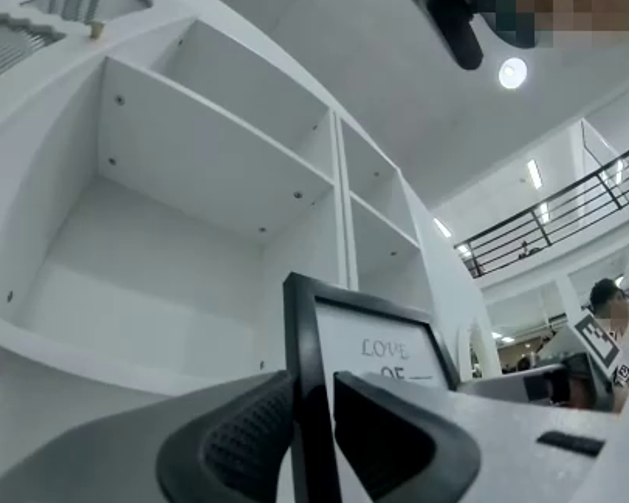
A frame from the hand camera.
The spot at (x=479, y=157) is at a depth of 4.07 m.
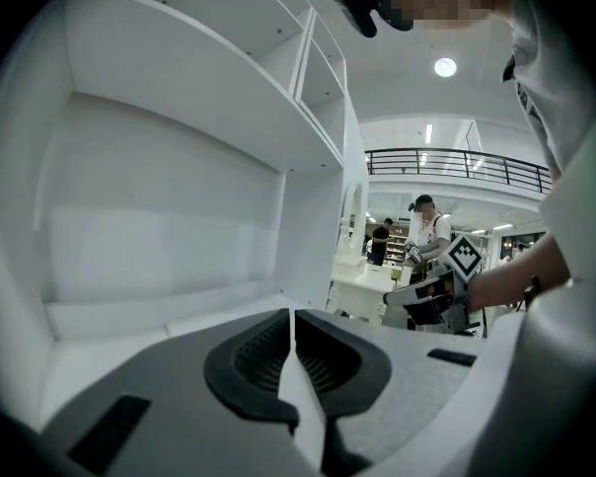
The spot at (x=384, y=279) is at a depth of 1.07 m.
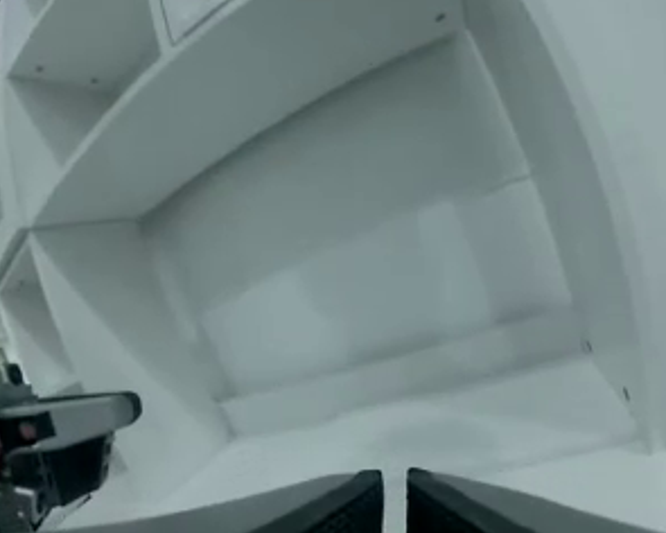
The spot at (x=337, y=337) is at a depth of 0.58 m.
